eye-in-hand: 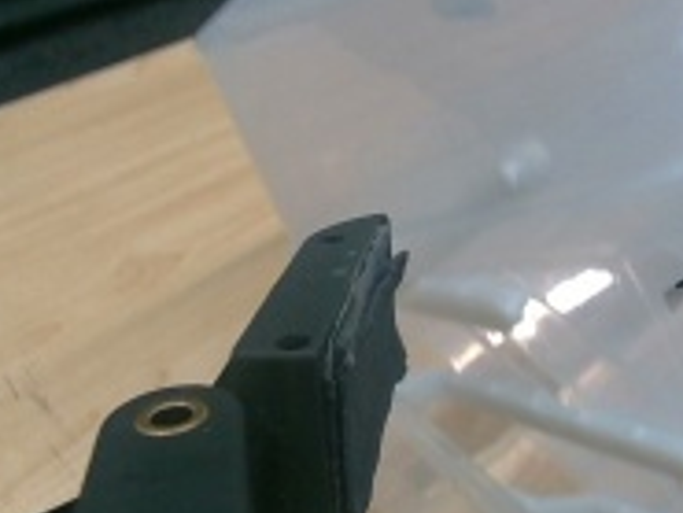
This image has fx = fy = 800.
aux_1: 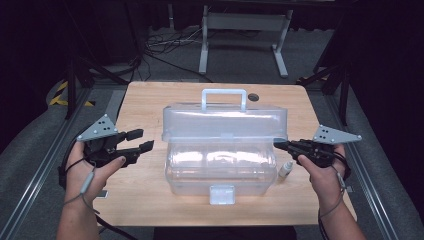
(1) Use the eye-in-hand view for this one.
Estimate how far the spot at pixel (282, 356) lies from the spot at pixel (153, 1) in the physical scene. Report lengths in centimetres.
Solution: 201.1
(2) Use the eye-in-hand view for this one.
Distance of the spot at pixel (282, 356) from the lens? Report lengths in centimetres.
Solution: 8.1
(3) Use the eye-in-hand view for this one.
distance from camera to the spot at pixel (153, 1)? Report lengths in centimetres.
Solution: 196.1
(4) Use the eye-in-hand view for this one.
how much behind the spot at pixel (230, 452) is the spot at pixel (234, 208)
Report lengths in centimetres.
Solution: 39.0
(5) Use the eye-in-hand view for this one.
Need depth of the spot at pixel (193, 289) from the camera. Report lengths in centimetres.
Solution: 42.0
